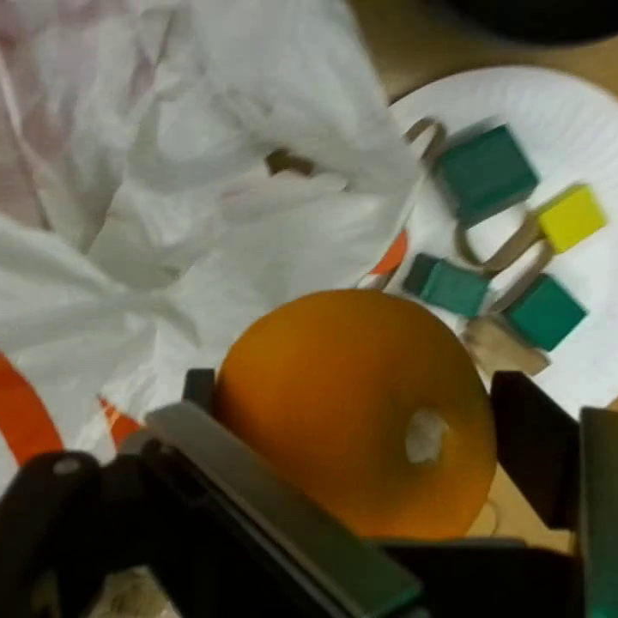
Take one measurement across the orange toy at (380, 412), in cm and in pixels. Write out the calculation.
Physical size ≈ 7.1 cm
Endpoints: (261, 319), (487, 497)
Apparent size = √((487 - 261)² + (497 - 319)²) = 288 px
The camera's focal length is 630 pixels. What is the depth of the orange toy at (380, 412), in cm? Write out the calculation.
Depth = focal length × physical size / apparent size = 630 × 7.1 / 288 = 15.5 cm
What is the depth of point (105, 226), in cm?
33.7
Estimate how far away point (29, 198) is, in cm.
35.5
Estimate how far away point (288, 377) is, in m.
0.148
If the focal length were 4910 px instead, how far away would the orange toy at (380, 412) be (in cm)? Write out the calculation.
Depth = focal length × physical size / apparent size = 4910 × 7.1 / 288 = 121.0 cm
